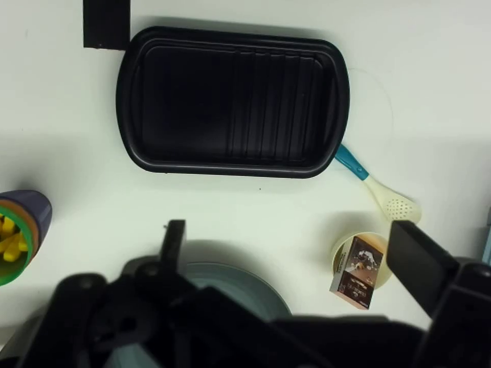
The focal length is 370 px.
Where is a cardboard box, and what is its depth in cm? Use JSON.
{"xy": [360, 257], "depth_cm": 47.0}
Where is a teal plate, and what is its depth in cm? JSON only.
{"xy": [246, 289], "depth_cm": 48.2}
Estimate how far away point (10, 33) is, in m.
0.402
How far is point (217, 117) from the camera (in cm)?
43.9
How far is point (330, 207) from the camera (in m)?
0.486
